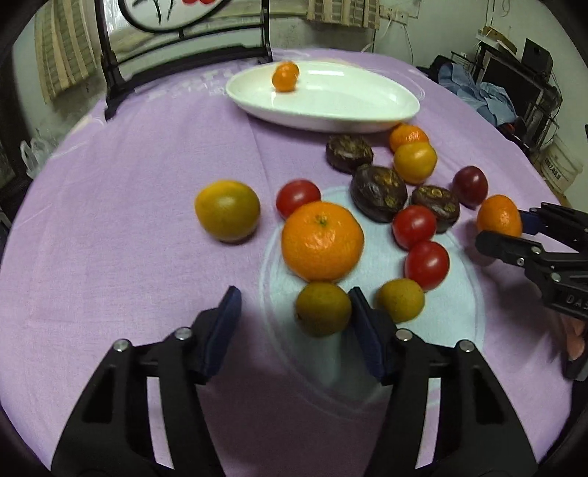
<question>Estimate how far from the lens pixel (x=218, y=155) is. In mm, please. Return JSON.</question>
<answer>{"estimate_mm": 193}</answer>
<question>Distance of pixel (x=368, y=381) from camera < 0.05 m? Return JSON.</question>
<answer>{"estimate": false}</answer>
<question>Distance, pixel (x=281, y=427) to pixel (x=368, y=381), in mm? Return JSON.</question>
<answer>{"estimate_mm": 51}</answer>
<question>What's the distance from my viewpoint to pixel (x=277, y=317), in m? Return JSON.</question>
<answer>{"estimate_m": 0.118}</answer>
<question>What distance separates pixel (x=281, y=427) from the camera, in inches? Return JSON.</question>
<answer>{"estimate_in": 3.2}</answer>
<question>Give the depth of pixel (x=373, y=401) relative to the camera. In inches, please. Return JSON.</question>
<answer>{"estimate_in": 3.5}</answer>
